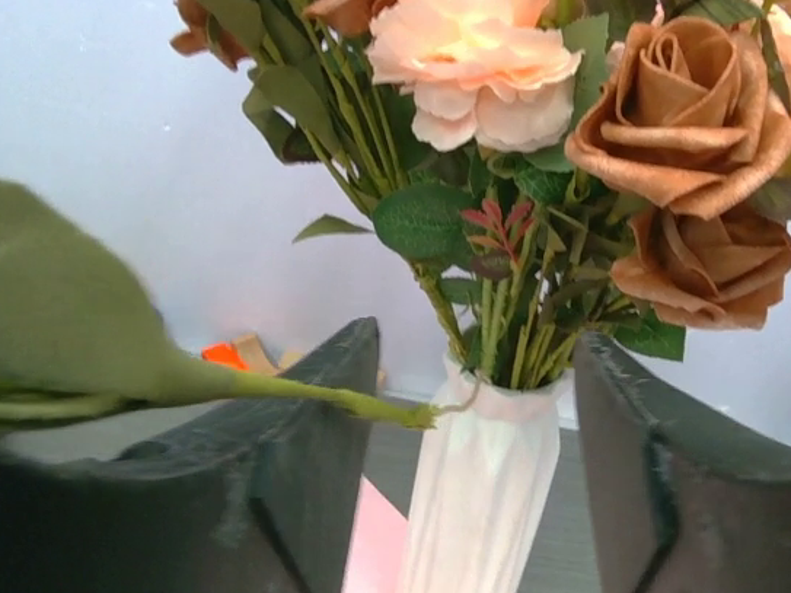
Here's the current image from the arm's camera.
If the white vase were knocked directly away from the brown rose at (685, 136), would it slide toward the left or right edge of the picture?
[A] right
[B] left
B
If you traced a finger across the picture starting from its right side, would it hit the white vase after the brown rose at (685, 136)?
[A] no
[B] yes
B
If the image were displayed upside down on a monitor, which of the brown rose at (685, 136) or the white vase would a viewer see further up the screen?
[A] the white vase
[B] the brown rose
A
If someone wrongly assumed the brown rose at (685, 136) and the white vase were equally far from the camera, would they overestimate or underestimate how big the brown rose at (685, 136) is compared with the white vase?
[A] underestimate
[B] overestimate
B
